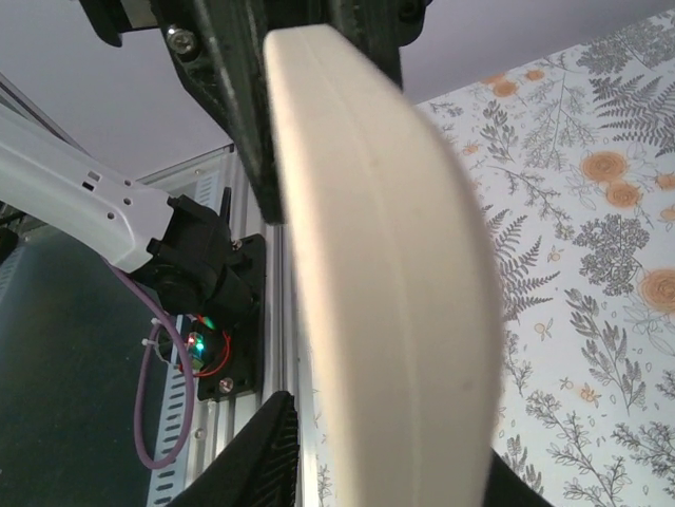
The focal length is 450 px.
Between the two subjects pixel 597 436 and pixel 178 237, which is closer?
pixel 597 436

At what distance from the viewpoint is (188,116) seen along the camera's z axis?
26.42 inches

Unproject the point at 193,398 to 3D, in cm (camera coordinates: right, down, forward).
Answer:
(-14.1, 14.3, 44.8)

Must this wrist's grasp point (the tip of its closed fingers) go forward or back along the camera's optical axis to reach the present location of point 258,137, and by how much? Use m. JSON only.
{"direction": "back", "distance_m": 0.031}

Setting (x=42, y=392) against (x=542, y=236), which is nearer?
(x=542, y=236)

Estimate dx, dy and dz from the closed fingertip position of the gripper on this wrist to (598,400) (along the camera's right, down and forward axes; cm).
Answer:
(19.1, 7.6, 23.5)

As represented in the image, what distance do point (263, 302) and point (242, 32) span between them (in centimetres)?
45.1

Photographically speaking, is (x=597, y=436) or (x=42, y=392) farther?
(x=42, y=392)

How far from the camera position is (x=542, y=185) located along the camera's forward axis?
1.498 ft

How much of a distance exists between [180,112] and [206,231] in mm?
331

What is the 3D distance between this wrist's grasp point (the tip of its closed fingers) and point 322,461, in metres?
0.33

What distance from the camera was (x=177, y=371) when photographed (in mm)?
499

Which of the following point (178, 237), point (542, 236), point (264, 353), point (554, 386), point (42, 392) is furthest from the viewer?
point (42, 392)

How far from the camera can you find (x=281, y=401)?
84 mm

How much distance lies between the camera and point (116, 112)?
0.66m

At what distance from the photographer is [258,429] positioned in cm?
7.5

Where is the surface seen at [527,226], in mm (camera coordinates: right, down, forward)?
(187, -26, 437)

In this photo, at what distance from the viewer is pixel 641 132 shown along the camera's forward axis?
0.45 metres

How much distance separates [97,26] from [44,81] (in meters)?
0.60

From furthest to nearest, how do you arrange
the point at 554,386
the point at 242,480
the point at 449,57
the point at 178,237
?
the point at 449,57 > the point at 178,237 > the point at 554,386 > the point at 242,480

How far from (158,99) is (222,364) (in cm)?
40.2

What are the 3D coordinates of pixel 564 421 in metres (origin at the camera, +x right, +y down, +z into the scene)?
(0.170, 0.126, 0.331)

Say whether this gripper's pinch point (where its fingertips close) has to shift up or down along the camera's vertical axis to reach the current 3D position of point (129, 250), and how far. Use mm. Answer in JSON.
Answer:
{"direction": "up", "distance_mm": 37}

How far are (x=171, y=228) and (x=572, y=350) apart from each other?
0.35m

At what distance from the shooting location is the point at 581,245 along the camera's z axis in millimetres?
404

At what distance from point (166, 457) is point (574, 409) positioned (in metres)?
0.36

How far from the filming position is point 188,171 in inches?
28.30
